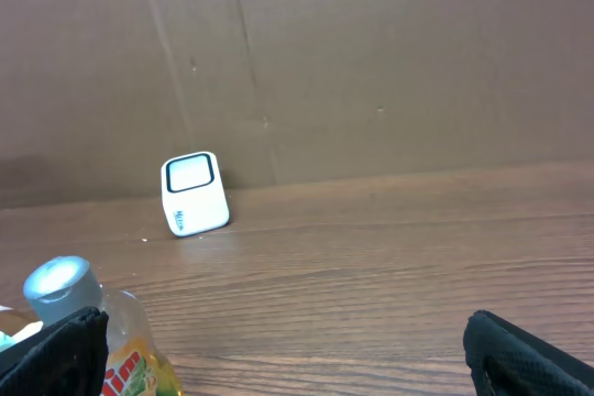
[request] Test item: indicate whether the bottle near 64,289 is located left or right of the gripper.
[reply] That's left.
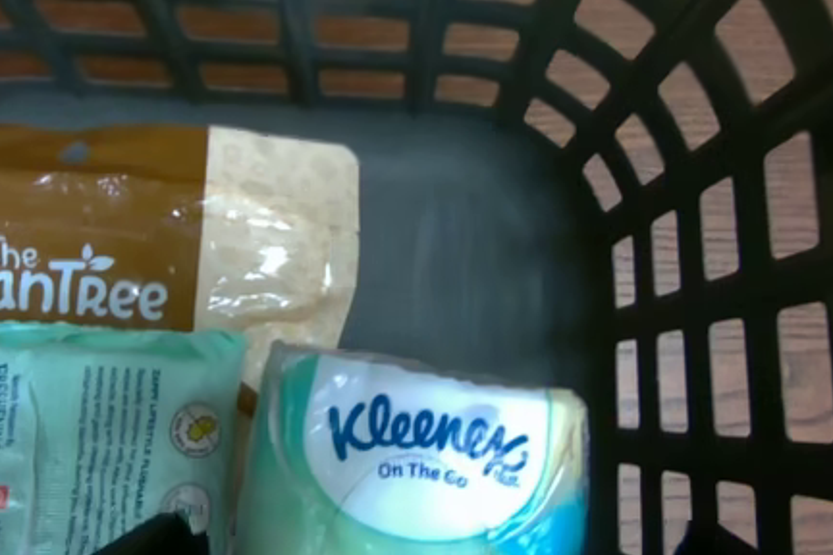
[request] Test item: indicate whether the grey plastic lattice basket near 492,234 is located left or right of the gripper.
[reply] That's right.
